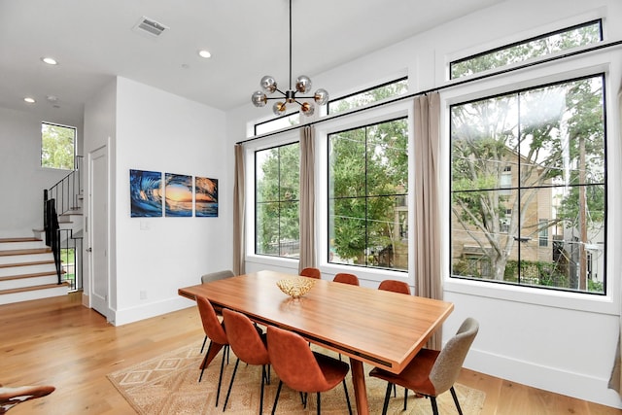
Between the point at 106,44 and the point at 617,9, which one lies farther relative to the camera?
the point at 106,44

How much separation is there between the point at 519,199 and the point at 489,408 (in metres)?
1.79

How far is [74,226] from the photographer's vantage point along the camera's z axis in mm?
6062

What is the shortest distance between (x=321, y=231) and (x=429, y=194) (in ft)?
5.17

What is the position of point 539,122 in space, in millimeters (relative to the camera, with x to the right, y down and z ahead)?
(2092, -773, 2656)

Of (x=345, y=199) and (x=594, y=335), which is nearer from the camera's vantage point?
(x=594, y=335)

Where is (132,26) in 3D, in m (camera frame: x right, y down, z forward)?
(-1.82, -1.85, 2.97)

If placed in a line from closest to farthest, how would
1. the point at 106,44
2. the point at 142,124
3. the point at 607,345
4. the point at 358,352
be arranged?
the point at 358,352 → the point at 607,345 → the point at 106,44 → the point at 142,124

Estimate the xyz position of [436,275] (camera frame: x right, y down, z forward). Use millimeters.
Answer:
(1243, 672, 2869)

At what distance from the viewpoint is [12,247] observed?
5.66 m

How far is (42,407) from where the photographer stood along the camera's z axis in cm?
224

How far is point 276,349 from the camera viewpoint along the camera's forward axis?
170 cm

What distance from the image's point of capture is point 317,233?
155 inches

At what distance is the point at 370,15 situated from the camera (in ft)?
9.26

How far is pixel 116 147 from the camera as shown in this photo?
157 inches

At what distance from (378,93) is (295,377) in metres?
3.20

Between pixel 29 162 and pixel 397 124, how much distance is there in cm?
748

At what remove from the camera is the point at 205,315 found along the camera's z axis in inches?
89.4

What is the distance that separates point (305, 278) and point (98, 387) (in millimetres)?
2002

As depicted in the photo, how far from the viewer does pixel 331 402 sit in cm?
227

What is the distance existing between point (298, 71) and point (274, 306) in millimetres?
3140

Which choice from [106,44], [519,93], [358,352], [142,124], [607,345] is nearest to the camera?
[358,352]

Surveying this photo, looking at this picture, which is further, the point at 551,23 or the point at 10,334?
the point at 10,334
